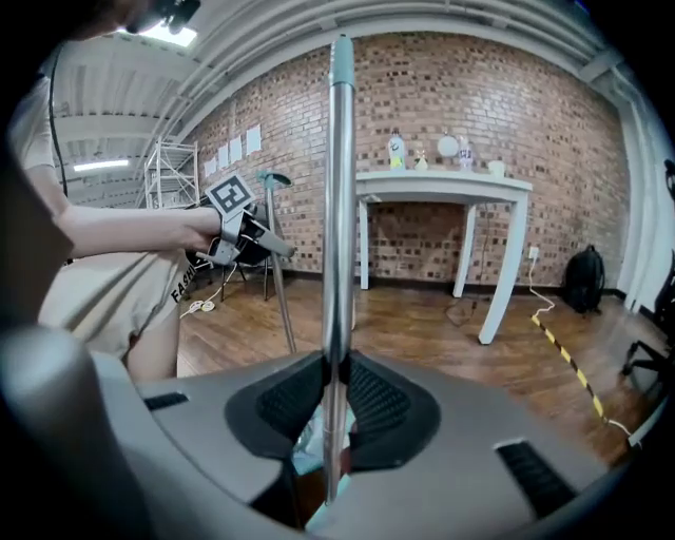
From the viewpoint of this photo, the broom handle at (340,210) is 0.090 meters away.
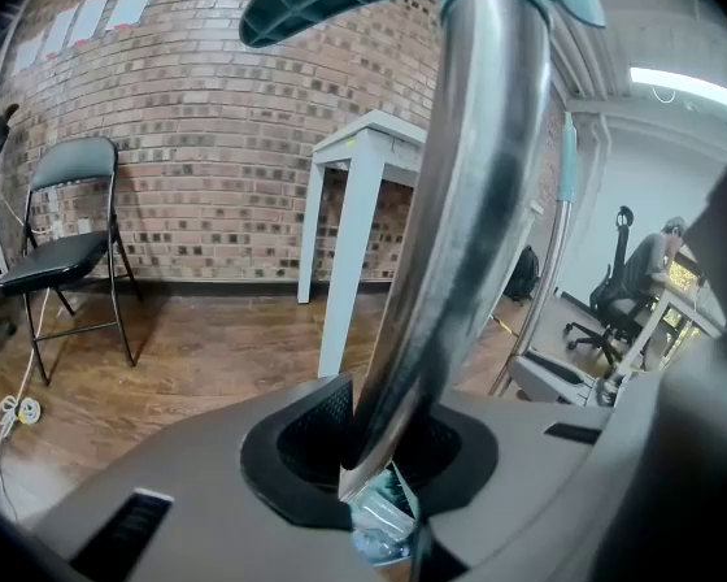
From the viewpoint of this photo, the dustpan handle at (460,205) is 0.044 meters away.
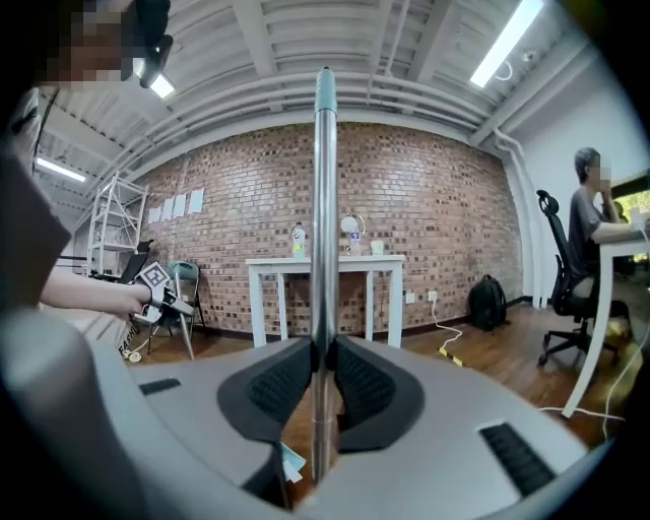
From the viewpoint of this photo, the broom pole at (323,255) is 0.098 meters away.
